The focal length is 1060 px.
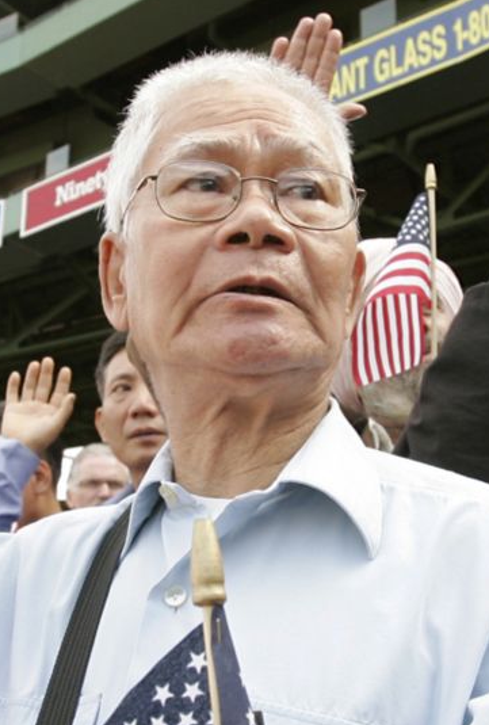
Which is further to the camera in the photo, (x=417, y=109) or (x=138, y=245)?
(x=417, y=109)

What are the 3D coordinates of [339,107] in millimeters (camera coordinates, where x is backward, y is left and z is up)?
(-2060, -181, 485)

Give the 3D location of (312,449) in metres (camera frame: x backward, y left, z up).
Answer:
(-1.37, -0.09, -0.11)

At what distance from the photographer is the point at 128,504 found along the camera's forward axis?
1.54 meters

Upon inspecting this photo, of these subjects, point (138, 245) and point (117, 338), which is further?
point (117, 338)

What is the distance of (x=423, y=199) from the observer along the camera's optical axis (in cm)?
382

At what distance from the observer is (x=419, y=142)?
14552mm

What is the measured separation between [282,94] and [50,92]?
18.1m

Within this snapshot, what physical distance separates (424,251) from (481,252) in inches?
512

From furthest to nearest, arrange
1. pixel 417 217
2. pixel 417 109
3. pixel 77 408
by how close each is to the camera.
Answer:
pixel 77 408
pixel 417 109
pixel 417 217

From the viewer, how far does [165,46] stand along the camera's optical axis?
60.4 feet

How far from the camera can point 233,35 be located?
18161 mm

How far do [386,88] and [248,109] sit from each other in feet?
31.8

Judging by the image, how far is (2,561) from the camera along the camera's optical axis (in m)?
1.51

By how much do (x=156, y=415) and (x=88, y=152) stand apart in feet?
54.9

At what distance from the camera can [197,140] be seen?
1.61 m

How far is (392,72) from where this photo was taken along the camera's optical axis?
11.0 meters

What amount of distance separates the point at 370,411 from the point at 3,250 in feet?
46.9

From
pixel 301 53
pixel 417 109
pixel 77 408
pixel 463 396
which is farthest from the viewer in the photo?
pixel 77 408

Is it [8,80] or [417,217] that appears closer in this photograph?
[417,217]

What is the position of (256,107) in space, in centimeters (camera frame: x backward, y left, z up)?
(-164, -2, 39)

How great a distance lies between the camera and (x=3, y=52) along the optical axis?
725 inches

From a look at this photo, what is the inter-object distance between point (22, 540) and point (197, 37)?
58.0ft
